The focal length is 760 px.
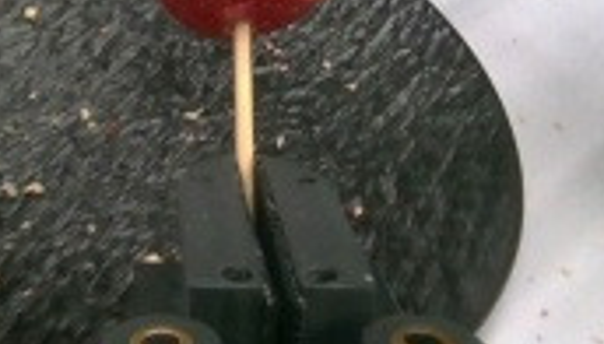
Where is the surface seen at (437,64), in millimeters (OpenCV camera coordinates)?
(40, -33, 245)

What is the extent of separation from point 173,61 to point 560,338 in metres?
0.130

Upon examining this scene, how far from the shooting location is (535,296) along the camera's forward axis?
8.70 inches

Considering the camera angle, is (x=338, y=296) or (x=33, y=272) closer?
(x=338, y=296)

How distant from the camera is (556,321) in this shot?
217mm

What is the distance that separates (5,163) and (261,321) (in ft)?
0.398

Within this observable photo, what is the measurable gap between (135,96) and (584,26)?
19.9 centimetres

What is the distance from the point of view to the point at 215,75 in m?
0.227

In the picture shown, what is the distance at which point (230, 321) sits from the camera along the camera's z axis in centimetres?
7.8

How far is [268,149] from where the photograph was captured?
21.3 centimetres

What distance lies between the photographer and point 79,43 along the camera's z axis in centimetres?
21.6

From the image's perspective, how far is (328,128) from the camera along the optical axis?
22.4cm

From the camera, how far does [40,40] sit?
0.211 meters

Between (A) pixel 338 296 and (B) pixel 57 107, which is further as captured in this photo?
(B) pixel 57 107

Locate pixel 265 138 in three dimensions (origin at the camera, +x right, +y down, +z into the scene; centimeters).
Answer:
(-1.1, -0.9, 21.6)

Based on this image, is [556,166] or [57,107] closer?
[57,107]
